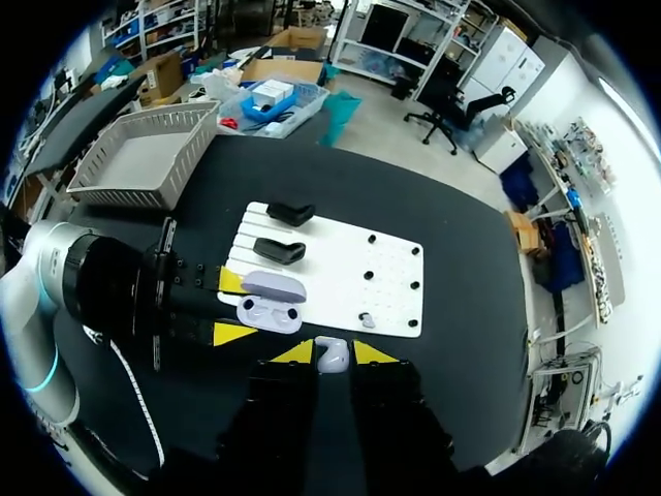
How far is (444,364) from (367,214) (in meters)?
0.293

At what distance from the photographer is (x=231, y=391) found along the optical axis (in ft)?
0.737

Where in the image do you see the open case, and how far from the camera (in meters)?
(271, 300), 0.155 meters

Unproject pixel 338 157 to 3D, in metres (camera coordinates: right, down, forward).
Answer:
(0.006, -0.206, 0.407)

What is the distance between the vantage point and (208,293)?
0.859ft

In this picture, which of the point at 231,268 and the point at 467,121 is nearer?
the point at 231,268

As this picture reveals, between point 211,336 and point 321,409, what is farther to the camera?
point 321,409

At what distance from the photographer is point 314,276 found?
0.980ft

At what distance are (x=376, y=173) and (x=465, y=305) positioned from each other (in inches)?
12.37

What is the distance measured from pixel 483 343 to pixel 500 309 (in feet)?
0.326

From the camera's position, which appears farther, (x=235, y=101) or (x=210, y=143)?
(x=235, y=101)

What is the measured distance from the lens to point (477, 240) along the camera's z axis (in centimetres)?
42.3

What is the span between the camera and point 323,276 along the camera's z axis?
0.302m

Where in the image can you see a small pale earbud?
(331,360)

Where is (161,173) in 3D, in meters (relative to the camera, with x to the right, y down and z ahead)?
(-0.348, -0.173, 0.308)

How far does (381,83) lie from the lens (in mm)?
2251

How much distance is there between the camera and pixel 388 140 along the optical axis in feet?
5.595

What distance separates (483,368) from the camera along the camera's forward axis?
31.7cm

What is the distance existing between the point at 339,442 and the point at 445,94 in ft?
11.171
